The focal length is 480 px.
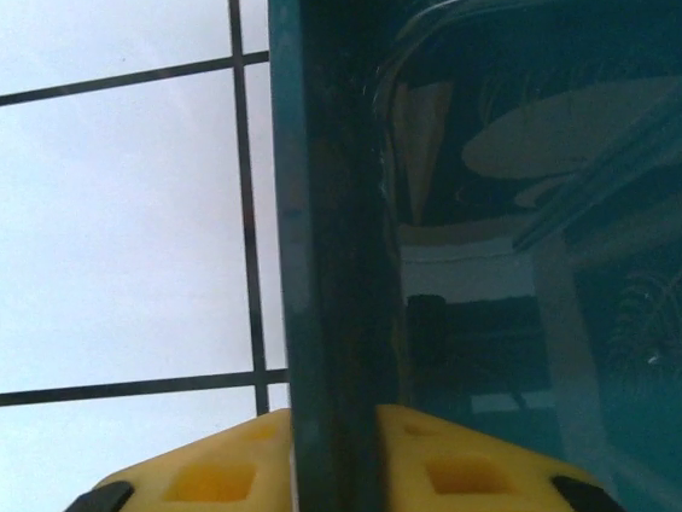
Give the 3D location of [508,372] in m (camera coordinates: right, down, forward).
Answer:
(0.044, 0.030, 0.125)

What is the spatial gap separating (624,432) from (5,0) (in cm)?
23.8

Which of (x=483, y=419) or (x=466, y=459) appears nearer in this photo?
(x=466, y=459)

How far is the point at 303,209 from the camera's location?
0.253 ft

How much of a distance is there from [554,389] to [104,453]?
5.03 inches

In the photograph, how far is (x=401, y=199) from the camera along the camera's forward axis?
13.3 centimetres

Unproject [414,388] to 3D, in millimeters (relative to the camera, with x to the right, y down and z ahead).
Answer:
(19, 35, 126)

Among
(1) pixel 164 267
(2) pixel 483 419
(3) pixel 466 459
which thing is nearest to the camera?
(3) pixel 466 459

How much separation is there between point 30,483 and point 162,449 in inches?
1.66

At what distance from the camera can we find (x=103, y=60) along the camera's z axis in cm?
15.6

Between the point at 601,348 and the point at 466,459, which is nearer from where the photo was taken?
the point at 466,459

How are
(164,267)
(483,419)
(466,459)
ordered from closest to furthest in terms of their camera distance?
(466,459) → (483,419) → (164,267)

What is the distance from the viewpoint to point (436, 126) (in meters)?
0.14

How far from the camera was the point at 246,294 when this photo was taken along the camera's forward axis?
0.461 feet

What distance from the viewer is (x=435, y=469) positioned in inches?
2.72

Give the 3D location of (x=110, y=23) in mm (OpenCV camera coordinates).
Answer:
(-78, -79, 158)

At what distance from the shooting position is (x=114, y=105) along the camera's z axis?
0.15 m

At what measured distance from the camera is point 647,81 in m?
0.13

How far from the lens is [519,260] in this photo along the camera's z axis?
0.13 meters

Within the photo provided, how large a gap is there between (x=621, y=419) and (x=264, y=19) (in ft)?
0.51

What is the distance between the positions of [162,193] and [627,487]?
0.498 ft

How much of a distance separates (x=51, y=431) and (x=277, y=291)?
8.0 centimetres
